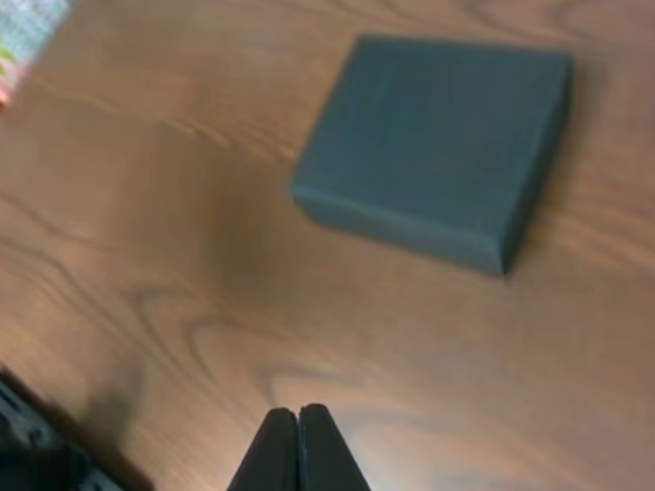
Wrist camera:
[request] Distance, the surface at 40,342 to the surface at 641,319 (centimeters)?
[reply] 66.1 cm.
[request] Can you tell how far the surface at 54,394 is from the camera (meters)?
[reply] 0.618 m.
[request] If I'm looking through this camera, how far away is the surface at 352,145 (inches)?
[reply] 19.5 in.
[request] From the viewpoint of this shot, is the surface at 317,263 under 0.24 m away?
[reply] No.
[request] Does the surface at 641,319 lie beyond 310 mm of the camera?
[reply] Yes.
